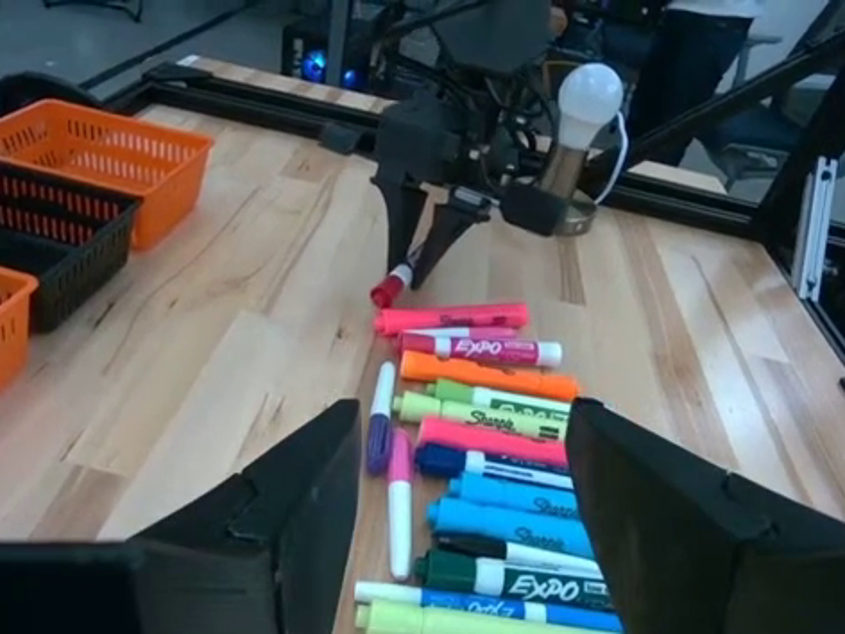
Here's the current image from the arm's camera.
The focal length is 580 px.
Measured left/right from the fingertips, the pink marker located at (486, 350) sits 3.8 cm right.
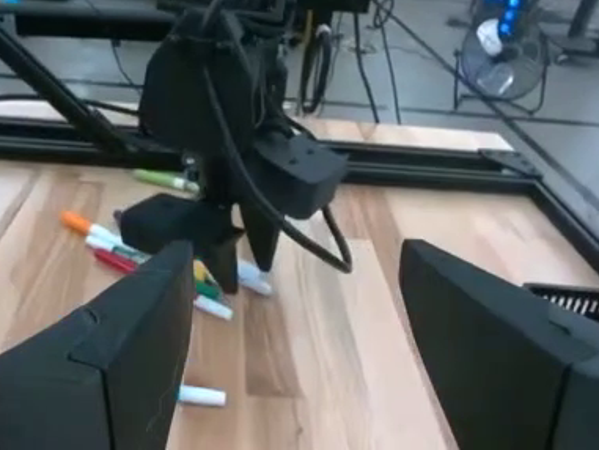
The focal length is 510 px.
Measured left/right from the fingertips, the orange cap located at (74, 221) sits 17.5 cm left.
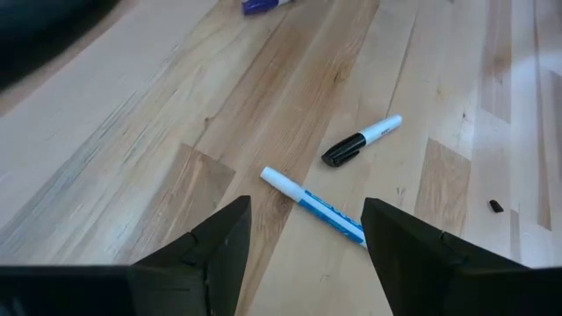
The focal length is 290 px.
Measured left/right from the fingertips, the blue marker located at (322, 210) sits 1.5 cm right.
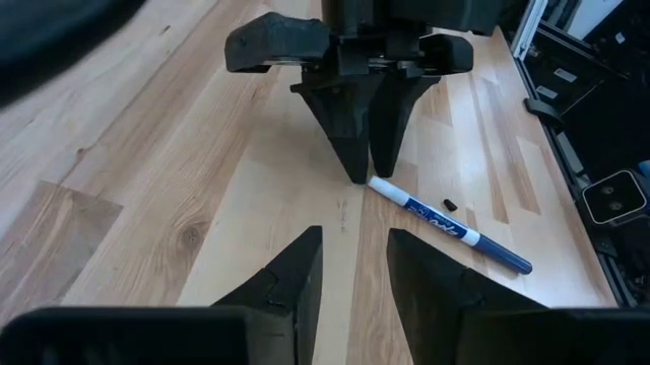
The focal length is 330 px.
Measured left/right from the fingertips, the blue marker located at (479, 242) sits 9.9 cm right.
